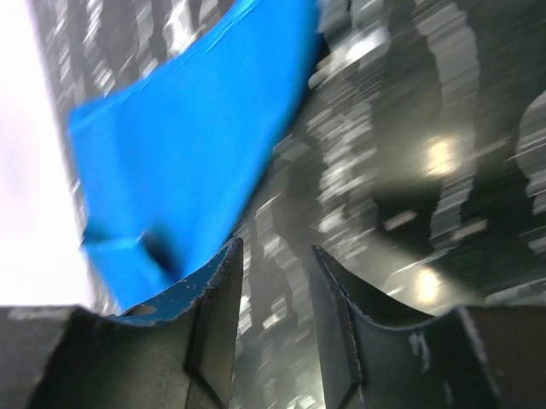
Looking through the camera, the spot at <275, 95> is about 173 millimeters away.
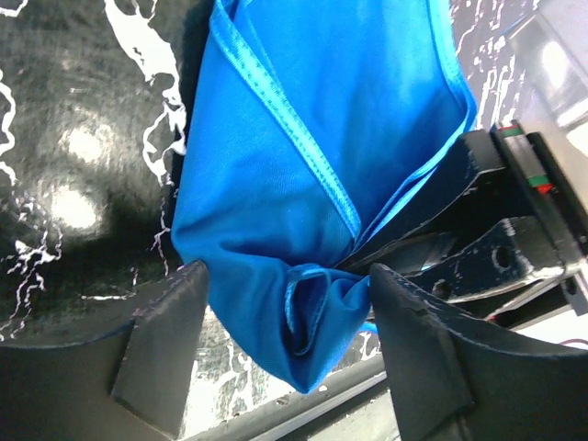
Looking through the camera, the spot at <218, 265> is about 151 millimeters away.
